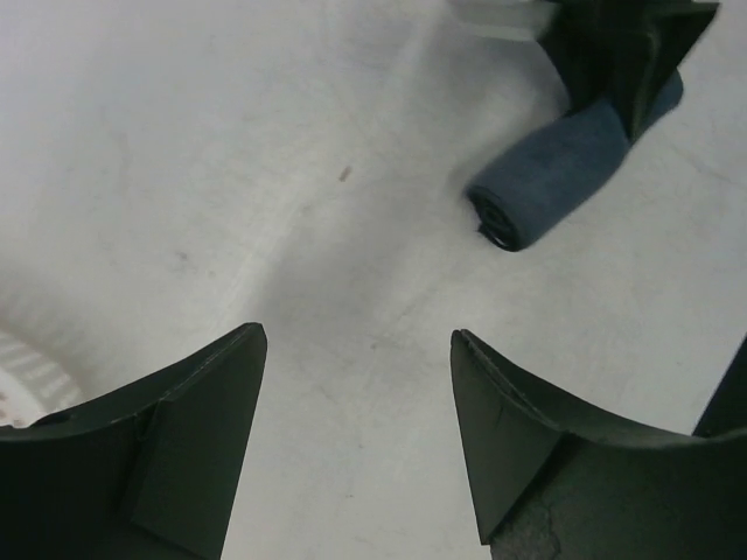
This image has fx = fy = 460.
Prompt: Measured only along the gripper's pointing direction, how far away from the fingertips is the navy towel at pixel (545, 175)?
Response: 14.6 cm

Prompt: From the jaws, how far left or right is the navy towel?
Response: 10.8 cm to the right

